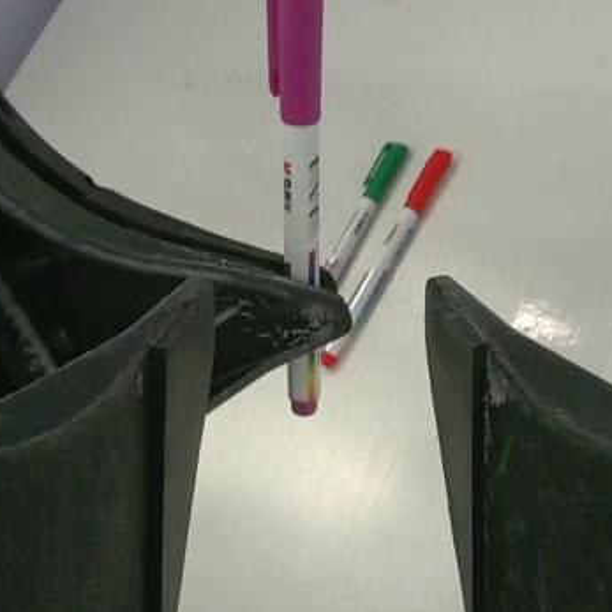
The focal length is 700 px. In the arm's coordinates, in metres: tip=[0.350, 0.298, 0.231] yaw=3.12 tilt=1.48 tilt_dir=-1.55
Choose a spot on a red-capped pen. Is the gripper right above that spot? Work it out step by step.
Red-capped pen: pixel (440, 161)
Going straight down, the gripper lands at: (529, 488)
Gap right in the picture ≈ -0.019 m
Gap up in the picture ≈ 0.181 m
Picture right, in the arm's axes = (cos(yaw), sin(yaw)) = (cos(3.12), sin(3.12)) = (-1.000, 0.022)
Picture up, in the arm's axes = (-sin(yaw), cos(yaw)) = (-0.022, -1.000)
Move = gap right × picture right + gap up × picture up = -0.019 × (-1.000, 0.022) + 0.181 × (-0.022, -1.000) = (0.015, -0.181) m
Goal = tip + move = (0.350, 0.298) + (0.015, -0.181) = (0.365, 0.117) m
Distance to move = √(0.015² + (-0.181)²) = 0.182 m
Lined up (within 0.02 m)? 0.182 ≥ 0.02, so no
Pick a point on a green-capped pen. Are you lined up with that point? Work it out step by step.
Green-capped pen: pixel (385, 170)
Going straight down, the gripper lands at: (529, 488)
Gap right in the picture ≈ -0.053 m
Gap up in the picture ≈ 0.184 m
Picture right, in the arm's axes = (cos(yaw), sin(yaw)) = (cos(3.12), sin(3.12)) = (-1.000, 0.022)
Picture up, in the arm's axes = (-sin(yaw), cos(yaw)) = (-0.022, -1.000)
Move = gap right × picture right + gap up × picture up = -0.053 × (-1.000, 0.022) + 0.184 × (-0.022, -1.000) = (0.049, -0.185) m
Goal = tip + move = (0.350, 0.298) + (0.049, -0.185) = (0.399, 0.113) m
Distance to move = √(0.049² + (-0.185)²) = 0.191 m
Lined up (within 0.02 m)? 0.191 ≥ 0.02, so no
